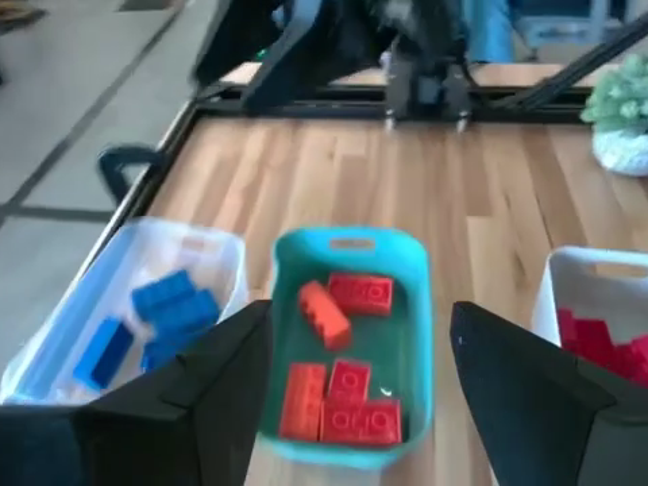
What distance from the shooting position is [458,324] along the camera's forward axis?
0.10 meters

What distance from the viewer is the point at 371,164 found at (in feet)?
1.97

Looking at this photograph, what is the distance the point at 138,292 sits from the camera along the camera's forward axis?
452 millimetres

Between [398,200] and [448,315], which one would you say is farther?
[398,200]

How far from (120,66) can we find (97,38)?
1.760 ft

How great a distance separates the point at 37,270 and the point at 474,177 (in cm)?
169.3

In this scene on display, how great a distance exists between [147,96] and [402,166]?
2305mm

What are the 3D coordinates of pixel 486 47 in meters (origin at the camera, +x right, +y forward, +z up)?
(0.085, 0.226, 0.102)

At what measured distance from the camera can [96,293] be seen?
1.394 ft

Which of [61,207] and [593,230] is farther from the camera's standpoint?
[61,207]

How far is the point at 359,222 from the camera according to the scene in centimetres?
52.9

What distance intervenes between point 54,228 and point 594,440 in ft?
6.86

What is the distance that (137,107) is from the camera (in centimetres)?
241.0

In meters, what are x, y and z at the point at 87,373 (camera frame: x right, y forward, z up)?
(-0.208, 0.382, -0.114)

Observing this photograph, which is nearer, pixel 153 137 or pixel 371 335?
pixel 371 335

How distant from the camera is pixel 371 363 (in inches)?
15.88

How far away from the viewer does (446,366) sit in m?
0.40
